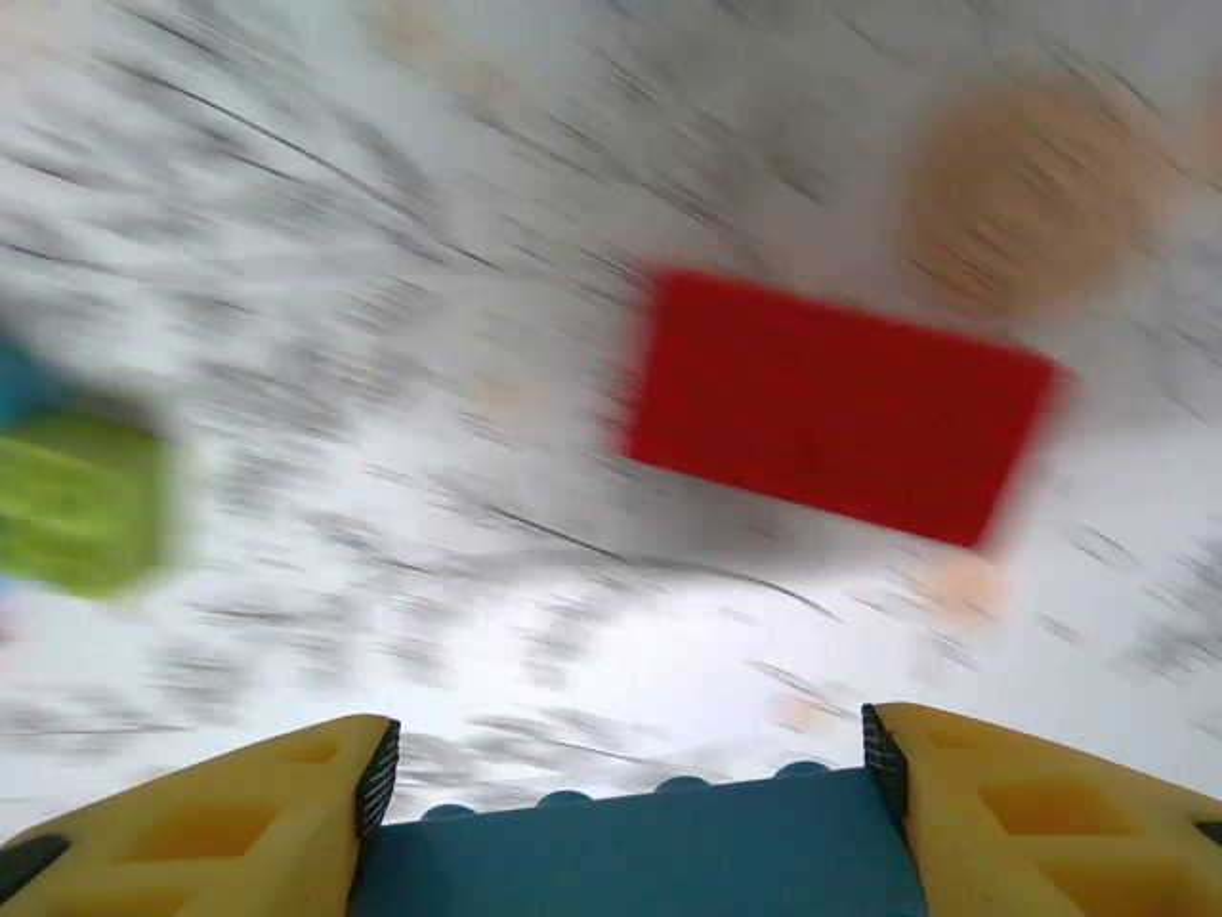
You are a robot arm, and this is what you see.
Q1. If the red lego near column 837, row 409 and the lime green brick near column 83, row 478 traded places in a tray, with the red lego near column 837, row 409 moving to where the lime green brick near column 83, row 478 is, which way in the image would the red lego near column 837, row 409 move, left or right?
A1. left

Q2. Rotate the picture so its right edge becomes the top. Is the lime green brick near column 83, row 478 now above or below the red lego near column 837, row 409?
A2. below

